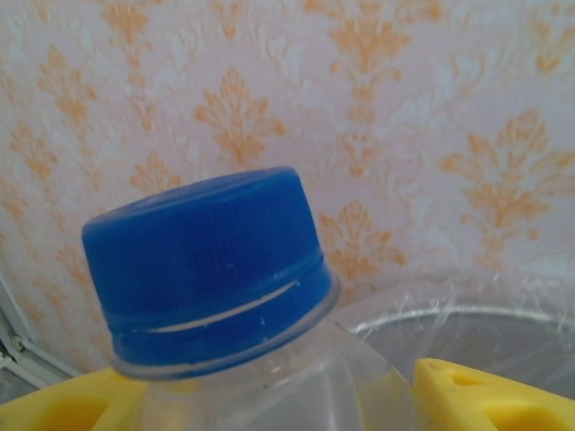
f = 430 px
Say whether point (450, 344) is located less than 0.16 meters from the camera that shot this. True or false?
false
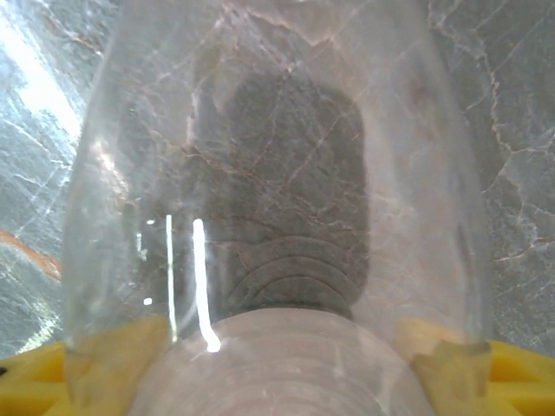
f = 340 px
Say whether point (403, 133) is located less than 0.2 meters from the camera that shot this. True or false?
true
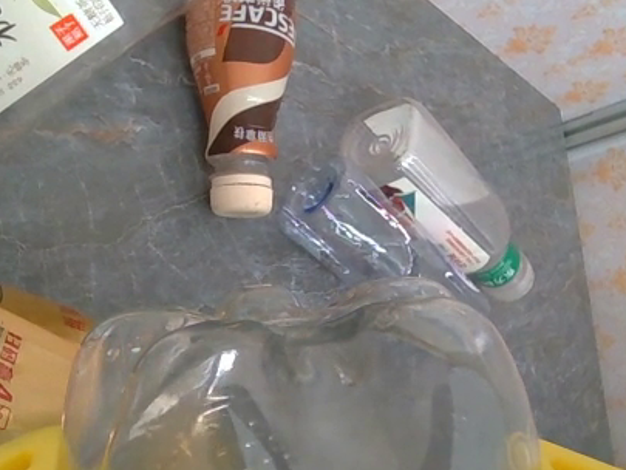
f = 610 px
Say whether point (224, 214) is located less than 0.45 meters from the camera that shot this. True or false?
true
